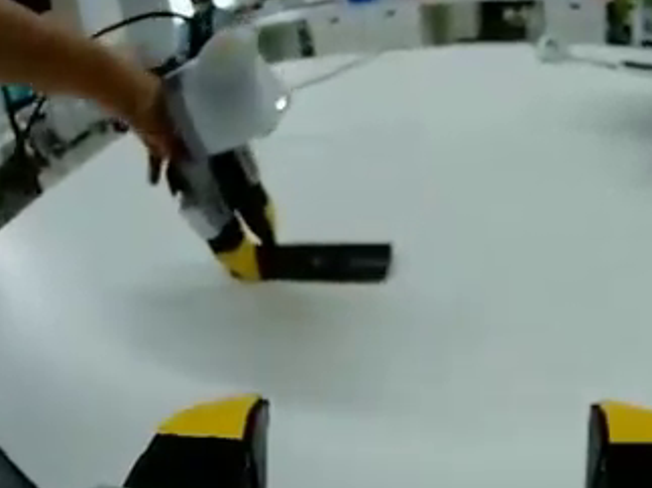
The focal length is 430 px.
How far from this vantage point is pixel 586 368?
0.224 metres

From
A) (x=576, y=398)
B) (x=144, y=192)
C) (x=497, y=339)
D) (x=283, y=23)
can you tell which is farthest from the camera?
(x=283, y=23)

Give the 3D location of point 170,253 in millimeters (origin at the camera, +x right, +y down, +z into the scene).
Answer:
(-175, 13, 457)

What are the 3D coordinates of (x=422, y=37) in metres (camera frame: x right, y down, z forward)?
(0.558, -1.274, 2.358)

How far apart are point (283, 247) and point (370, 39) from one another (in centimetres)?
242.2

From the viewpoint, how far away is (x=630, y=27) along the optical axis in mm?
1729

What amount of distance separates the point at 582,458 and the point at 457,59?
88.8cm

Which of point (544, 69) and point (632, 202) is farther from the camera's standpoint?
point (544, 69)

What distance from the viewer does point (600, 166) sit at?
1.294ft

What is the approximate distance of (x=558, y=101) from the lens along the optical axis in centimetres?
56.0

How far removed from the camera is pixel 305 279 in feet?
1.205

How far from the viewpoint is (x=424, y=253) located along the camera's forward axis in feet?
1.176

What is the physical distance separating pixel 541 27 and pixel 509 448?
258.9 centimetres

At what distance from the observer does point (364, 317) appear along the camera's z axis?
31.6 centimetres

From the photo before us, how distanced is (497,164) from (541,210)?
0.349ft

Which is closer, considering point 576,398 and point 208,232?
point 576,398

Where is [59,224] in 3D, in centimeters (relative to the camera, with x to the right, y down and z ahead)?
(-44.9, -1.7, 61.3)

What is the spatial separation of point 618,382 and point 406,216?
0.251 m

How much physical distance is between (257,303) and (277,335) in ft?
0.152

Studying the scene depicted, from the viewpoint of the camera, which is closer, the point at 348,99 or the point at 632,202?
the point at 632,202

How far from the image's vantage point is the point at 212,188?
1.033 feet

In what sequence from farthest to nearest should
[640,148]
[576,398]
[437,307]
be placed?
[640,148] → [437,307] → [576,398]

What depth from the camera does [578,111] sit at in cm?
51.9
